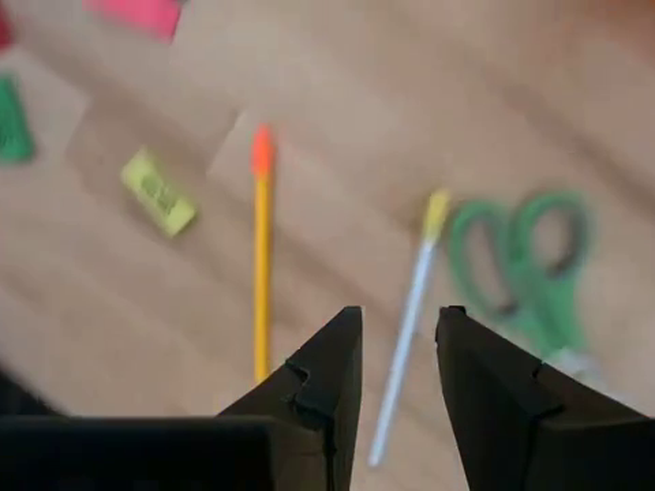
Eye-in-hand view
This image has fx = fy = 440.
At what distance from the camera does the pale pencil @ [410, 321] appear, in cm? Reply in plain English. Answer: The depth of the pale pencil @ [410, 321] is 25 cm.
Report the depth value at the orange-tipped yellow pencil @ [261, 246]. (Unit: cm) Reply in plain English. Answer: Seen from the camera, the orange-tipped yellow pencil @ [261, 246] lies at a depth of 26 cm.
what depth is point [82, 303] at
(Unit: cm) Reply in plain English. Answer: Point [82, 303] has a depth from the camera of 30 cm.
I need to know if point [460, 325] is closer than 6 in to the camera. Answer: yep
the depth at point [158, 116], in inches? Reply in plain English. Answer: The distance between the lens and point [158, 116] is 10 in.
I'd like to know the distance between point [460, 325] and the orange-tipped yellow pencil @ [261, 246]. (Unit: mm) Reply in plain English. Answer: Point [460, 325] and the orange-tipped yellow pencil @ [261, 246] are 181 mm apart.
